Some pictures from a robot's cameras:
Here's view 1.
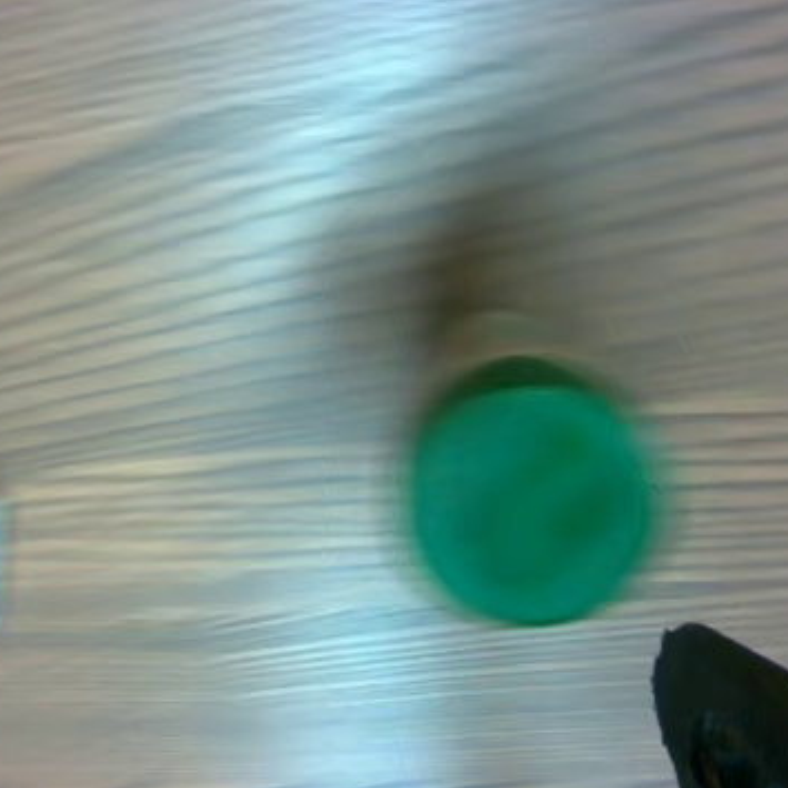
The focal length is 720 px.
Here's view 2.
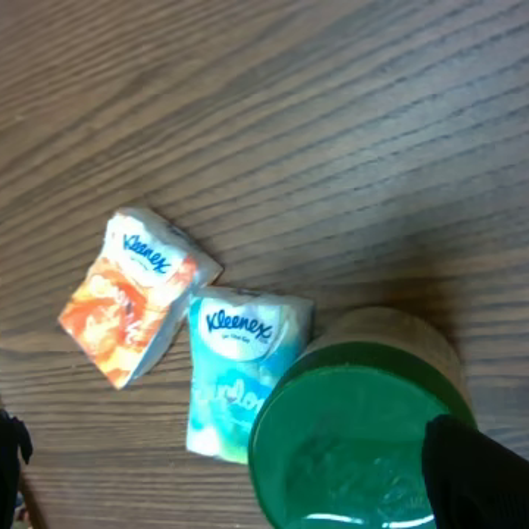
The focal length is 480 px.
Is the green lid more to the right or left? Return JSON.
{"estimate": "right"}
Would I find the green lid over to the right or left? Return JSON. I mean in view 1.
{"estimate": "right"}
